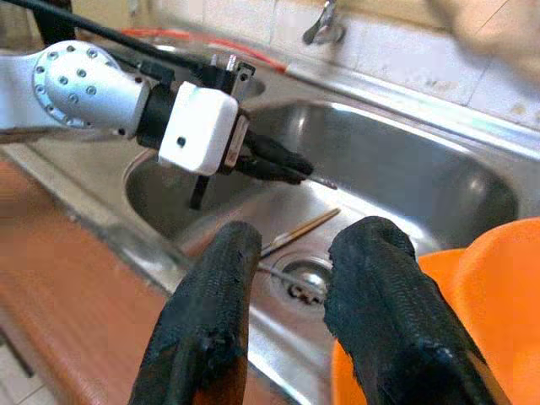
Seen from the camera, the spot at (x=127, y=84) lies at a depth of 22.1 centimeters.
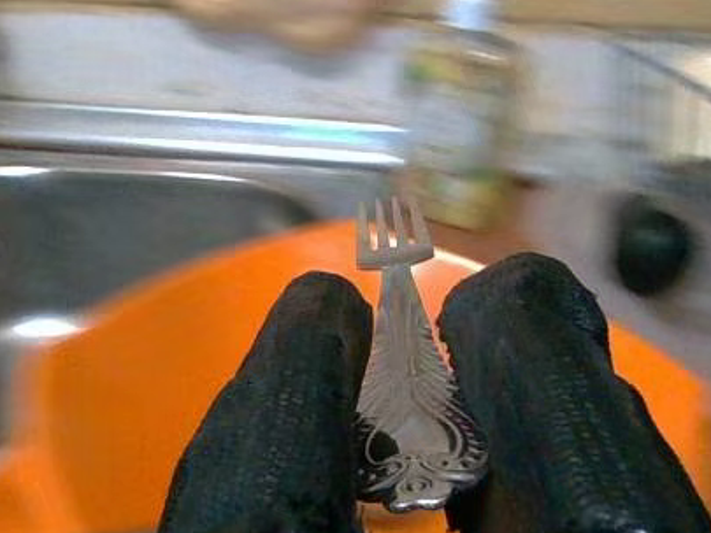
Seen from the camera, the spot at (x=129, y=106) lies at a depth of 61.1 centimeters.
